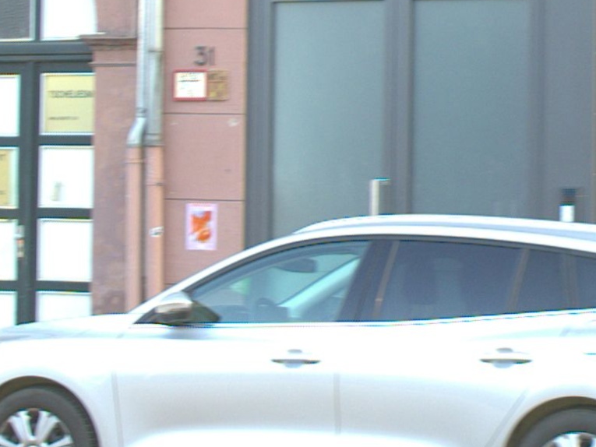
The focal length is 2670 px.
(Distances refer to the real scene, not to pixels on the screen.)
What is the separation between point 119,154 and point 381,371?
20.1 feet

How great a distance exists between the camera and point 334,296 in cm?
1354

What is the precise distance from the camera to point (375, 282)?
13.5 m

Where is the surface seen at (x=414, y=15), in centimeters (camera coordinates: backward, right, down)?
(-1674, 73, -130)

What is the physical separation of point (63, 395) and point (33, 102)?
5.94 m

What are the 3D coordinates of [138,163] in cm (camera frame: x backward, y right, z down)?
(-1760, -105, -39)

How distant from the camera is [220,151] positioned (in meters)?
17.3

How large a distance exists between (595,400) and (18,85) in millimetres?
7806

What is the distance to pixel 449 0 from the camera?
16.6 meters

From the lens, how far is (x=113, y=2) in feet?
58.8

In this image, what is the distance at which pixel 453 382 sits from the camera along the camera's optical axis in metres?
11.7

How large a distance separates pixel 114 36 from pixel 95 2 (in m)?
0.46

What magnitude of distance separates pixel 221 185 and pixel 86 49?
4.89 feet

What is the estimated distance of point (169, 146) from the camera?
17360 millimetres

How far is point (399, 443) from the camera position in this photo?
38.6 feet

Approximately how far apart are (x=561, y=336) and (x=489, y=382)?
1.27ft

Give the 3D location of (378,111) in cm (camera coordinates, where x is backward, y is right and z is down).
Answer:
(-1685, 50, -70)

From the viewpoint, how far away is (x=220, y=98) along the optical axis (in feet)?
56.8
